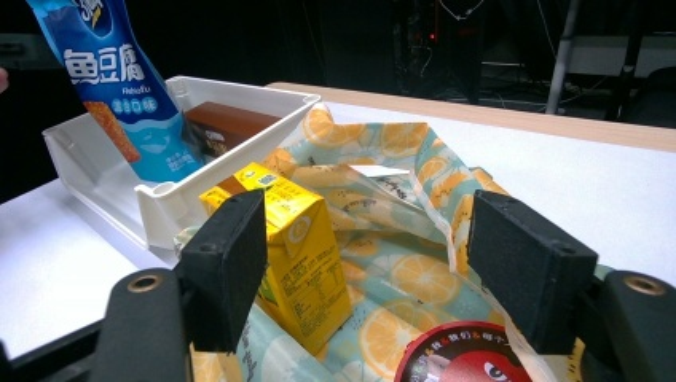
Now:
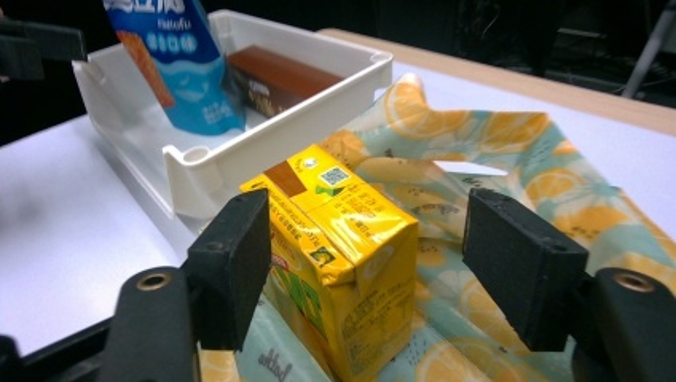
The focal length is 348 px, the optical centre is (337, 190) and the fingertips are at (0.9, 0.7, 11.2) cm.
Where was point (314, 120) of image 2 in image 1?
[261, 153]
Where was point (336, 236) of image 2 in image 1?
[269, 215]
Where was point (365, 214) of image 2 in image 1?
[288, 198]
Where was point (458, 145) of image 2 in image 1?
[364, 151]
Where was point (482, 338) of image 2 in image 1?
[404, 297]
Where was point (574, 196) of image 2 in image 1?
[442, 172]
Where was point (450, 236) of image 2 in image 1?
[377, 226]
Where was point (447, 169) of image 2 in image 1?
[364, 173]
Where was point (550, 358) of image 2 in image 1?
[460, 305]
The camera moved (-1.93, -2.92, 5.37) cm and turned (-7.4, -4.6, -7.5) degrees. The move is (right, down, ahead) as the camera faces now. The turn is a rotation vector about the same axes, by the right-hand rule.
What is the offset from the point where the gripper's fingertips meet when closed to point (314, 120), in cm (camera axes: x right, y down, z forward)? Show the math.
Match in image 1: (261, 153)
Lens distortion: small
With the camera's turn undone = (261, 153) rotated by (7.4, 4.6, 7.5) degrees = (297, 100)
Shift in y = 100 - 120 = -20 px
Pixels from centre = 100 - 190 = -90 px
Depth = (focal length * move down - pixels from centre * move ahead) / shift = (348 * (-2.92) - (-90) * 5.37) / (-20) = (-1016.16 - (-483.3)) / (-20) = -532.86 / (-20) = 26.6 cm
Right of the camera = (x - centre x) * depth / focal length = (314 - 337) * 26.6 / 348 = -1.8 cm
Down from the camera = (y - centre y) * depth / focal length = (120 - 190) * 26.6 / 348 = -5.4 cm
From the fingertips = (right, down, depth) - fingertips = (-1.8, -5.4, 26.6) - (0.9, 0.7, 11.2) = (-2.7, -6.1, 15.4) cm
Between the fingers? no
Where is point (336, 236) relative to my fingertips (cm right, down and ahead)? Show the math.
Match in image 1: (269, 215)
Lens distortion: small
With the camera's turn undone = (269, 215) rotated by (7.4, 4.6, 7.5) degrees = (298, 163)
Shift in y = 163 - 236 = -73 px
Pixels from centre = 163 - 190 = -27 px
Depth = (focal length * move down - pixels from centre * move ahead) / shift = (348 * (-2.92) - (-27) * 5.37) / (-73) = (-1016.16 - (-144.99)) / (-73) = -871.17 / (-73) = 11.9 cm
Right of the camera = (x - centre x) * depth / focal length = (336 - 337) * 11.9 / 348 = 0.0 cm
Down from the camera = (y - centre y) * depth / focal length = (236 - 190) * 11.9 / 348 = 1.6 cm
From the fingertips = (right, down, depth) - fingertips = (0.0, 1.6, 11.9) - (0.9, 0.7, 11.2) = (-0.9, 0.9, 0.7) cm
Between the fingers? maybe
